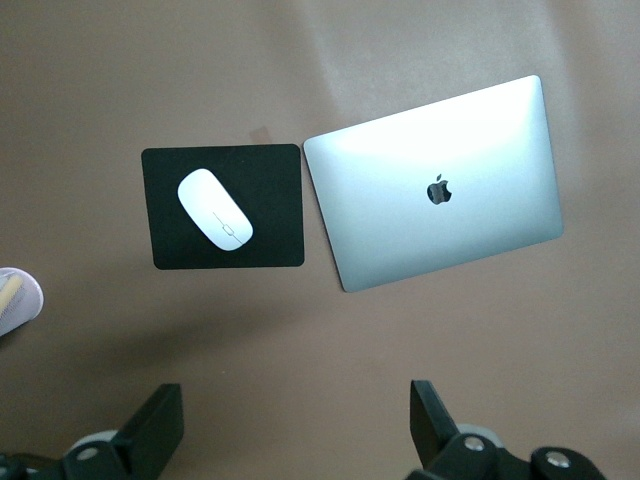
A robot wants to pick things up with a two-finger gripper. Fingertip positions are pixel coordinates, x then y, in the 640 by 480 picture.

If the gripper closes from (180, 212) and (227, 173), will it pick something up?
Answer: Yes

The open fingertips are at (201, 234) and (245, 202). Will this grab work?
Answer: Yes

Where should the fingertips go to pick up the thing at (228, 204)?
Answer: [[194, 227], [240, 193]]

